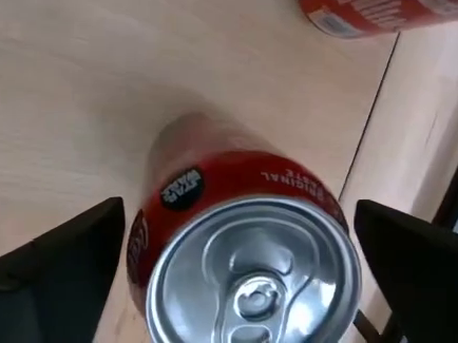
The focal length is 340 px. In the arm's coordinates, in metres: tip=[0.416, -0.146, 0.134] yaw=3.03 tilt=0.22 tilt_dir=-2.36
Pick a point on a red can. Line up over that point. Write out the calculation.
Red can: at (244, 247)
Going straight down, the gripper lands at: (248, 212)
Error right in the picture ~ -0.007 m
Error up in the picture ~ 0.001 m
Picture right, in the arm's axes = (cos(yaw), sin(yaw)) = (cos(3.03), sin(3.03)) = (-0.994, 0.111)
Picture up, in the arm's axes = (-sin(yaw), cos(yaw)) = (-0.111, -0.994)
Move = error right * picture right + error up * picture up = -0.007 * (-0.994, 0.111) + 0.001 * (-0.111, -0.994) = (0.007, -0.002) m
Goal = tip + move = (0.416, -0.146) + (0.007, -0.002) = (0.423, -0.148) m
Distance to move = sqrt(0.007**2 + (-0.002)**2) = 0.007 m
Lined up before the move (within 0.02 m)? 0.007 < 0.02, so yes
